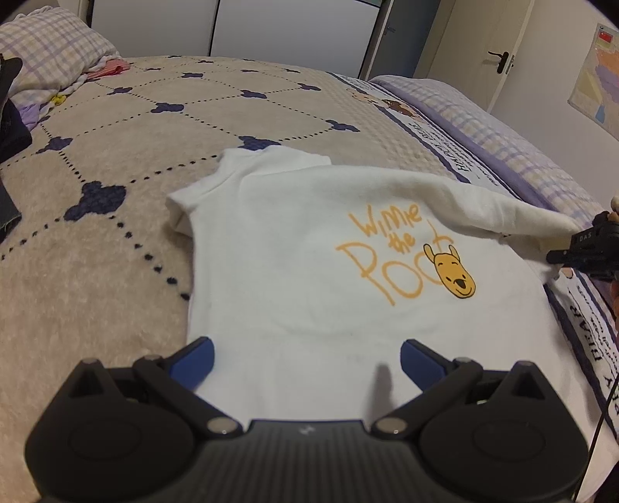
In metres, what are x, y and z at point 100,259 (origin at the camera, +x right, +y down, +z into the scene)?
(-0.144, -0.009, 0.164)

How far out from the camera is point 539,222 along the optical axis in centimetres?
25.7

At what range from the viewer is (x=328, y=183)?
213mm

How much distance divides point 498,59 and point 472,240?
2.035 meters

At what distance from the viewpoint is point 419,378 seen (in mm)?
112

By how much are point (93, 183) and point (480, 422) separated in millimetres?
325

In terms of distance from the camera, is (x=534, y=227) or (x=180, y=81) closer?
(x=534, y=227)

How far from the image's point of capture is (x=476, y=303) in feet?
0.681

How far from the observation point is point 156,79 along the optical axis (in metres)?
0.529

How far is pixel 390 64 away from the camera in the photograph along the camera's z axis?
2.799 m

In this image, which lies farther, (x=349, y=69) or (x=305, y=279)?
(x=349, y=69)

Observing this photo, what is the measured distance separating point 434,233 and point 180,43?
164.6 centimetres

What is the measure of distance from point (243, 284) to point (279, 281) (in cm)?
2.0

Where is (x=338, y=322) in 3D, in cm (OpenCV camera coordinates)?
(1.8, 2.8, 16.4)

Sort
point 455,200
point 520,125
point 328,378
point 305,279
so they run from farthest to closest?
point 520,125, point 455,200, point 305,279, point 328,378

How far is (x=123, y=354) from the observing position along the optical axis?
0.129m

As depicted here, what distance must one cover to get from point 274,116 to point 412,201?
31.9 centimetres

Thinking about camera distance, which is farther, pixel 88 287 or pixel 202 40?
pixel 202 40

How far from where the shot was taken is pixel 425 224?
0.807 ft

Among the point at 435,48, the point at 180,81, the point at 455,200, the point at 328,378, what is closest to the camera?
the point at 328,378

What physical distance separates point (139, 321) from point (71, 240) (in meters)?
0.103

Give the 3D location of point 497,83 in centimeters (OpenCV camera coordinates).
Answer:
(127.9, -126.8, 130.3)

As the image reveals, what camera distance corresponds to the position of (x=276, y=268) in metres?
0.168
